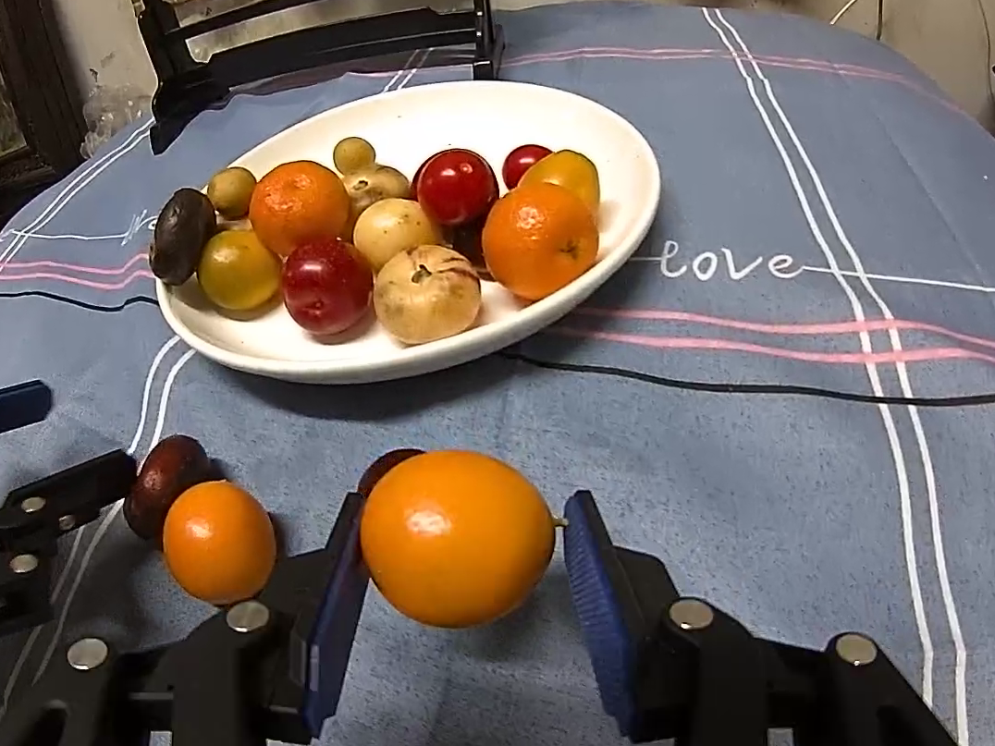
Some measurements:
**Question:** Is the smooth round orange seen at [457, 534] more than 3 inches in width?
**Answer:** Nope.

